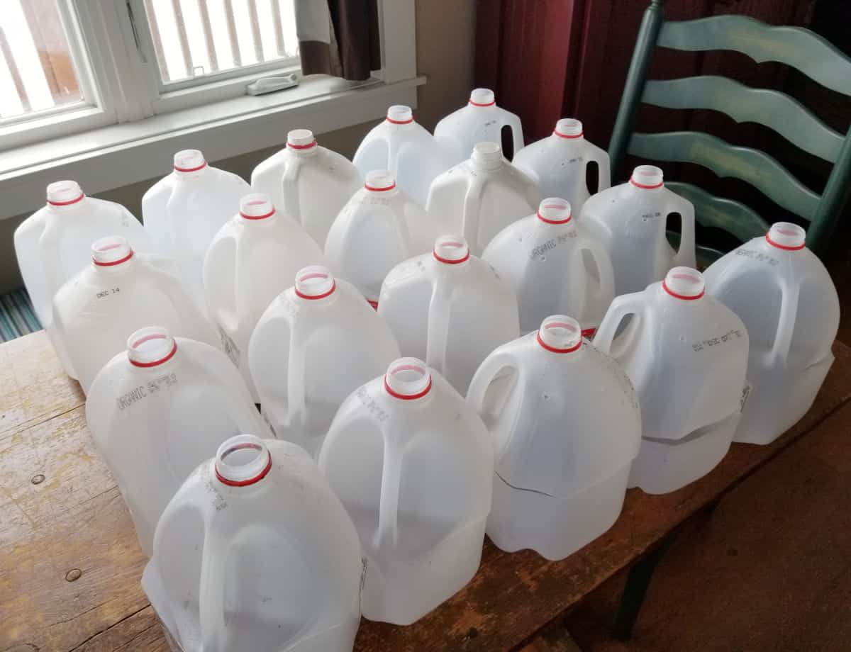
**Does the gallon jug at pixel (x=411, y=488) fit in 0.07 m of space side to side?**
Nope.

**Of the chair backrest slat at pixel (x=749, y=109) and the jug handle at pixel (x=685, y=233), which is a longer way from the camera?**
The chair backrest slat.

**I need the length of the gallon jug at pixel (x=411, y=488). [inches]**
9.5 in.

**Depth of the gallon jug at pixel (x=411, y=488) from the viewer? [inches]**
36.3 in.

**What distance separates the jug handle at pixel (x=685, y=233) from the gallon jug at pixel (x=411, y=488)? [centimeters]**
53.5 cm.

